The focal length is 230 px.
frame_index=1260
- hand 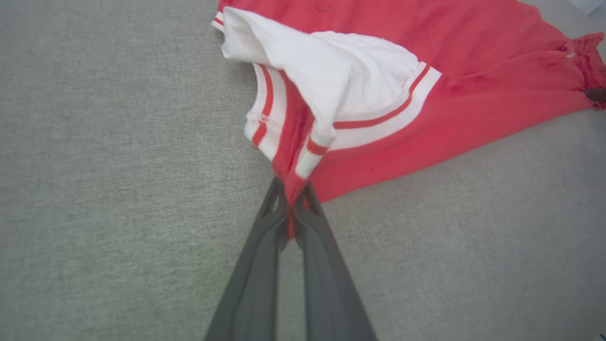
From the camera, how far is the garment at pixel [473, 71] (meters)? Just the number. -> 0.210
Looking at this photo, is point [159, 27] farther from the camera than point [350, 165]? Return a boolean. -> True
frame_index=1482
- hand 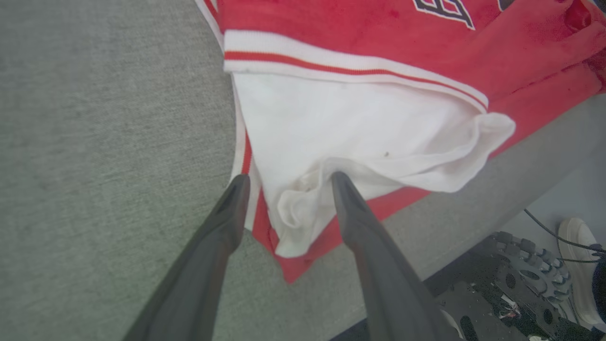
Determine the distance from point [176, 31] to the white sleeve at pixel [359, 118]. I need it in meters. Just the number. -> 0.111
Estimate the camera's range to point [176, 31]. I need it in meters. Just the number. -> 0.123
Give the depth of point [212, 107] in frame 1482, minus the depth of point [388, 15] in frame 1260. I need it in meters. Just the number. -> -0.106
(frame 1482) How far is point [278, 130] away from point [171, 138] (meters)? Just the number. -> 0.052
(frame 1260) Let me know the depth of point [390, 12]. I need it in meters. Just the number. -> 0.227
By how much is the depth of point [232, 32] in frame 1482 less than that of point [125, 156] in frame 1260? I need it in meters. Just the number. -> 0.031
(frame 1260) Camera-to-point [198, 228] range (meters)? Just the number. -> 0.131
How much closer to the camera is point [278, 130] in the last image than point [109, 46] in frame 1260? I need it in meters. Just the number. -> 0.049
